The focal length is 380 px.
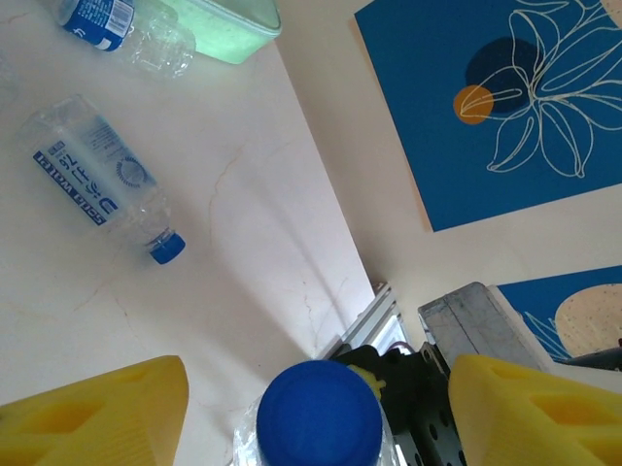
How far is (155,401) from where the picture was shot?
7.7 cm

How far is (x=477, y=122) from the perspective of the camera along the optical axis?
2.038 feet

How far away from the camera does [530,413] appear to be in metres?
0.063

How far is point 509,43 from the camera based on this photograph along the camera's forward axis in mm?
568

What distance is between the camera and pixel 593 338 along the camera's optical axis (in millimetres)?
629

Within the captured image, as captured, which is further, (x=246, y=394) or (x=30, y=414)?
(x=246, y=394)

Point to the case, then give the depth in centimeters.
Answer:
(233, 19), 46.2 centimeters

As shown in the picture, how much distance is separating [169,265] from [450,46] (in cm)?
54.1

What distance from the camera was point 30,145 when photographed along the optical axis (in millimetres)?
324

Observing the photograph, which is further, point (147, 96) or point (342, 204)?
point (342, 204)

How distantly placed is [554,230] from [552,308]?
0.454 feet

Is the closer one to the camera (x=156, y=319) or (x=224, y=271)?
(x=156, y=319)

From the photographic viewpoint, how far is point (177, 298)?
40.2cm

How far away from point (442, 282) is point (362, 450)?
0.697 metres

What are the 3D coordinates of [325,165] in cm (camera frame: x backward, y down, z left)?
(-78.4, -13.7, -2.8)

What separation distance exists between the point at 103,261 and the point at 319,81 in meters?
0.543

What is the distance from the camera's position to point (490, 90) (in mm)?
599

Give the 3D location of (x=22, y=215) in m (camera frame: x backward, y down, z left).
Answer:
(-0.310, -0.014, 0.236)
